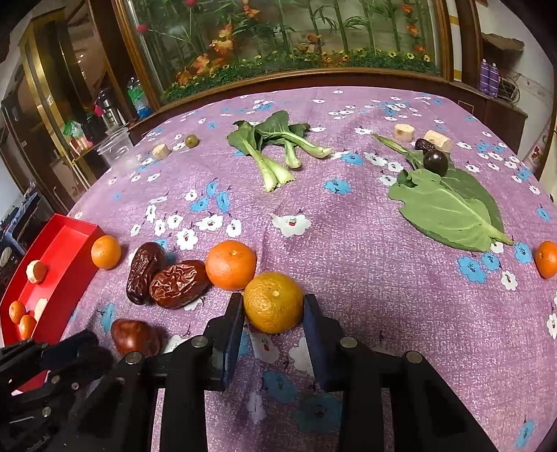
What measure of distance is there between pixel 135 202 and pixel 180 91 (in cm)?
126.8

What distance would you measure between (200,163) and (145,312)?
0.704 feet

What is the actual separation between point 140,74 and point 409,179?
1581 mm

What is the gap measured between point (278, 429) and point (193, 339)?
66 millimetres

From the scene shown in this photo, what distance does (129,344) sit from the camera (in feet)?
0.32

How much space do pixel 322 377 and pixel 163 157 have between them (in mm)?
413

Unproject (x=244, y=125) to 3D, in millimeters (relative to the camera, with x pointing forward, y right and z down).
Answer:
(305, -48, -150)

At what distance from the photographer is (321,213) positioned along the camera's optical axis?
0.16 m

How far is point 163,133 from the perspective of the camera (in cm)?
50.0

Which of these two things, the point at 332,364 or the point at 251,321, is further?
the point at 251,321

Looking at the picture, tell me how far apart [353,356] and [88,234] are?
1.102ft

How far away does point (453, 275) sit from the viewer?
11.5 centimetres

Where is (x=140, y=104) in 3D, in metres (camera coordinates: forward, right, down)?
(1.104, -0.896, -0.828)

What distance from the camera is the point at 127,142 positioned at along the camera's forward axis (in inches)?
13.39

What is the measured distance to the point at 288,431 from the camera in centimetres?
7.4

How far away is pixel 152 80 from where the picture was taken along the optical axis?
1.05 m

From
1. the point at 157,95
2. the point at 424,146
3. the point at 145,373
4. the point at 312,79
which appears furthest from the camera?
the point at 157,95

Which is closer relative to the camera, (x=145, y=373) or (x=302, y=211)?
(x=145, y=373)

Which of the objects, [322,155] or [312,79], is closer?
[322,155]

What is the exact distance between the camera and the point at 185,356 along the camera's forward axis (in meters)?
0.07

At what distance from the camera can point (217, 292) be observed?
0.14 metres

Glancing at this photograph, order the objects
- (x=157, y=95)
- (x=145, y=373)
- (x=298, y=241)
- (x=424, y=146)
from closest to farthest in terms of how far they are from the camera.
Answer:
1. (x=145, y=373)
2. (x=298, y=241)
3. (x=424, y=146)
4. (x=157, y=95)

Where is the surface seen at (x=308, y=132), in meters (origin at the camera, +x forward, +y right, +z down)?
(0.296, 0.042, -0.133)
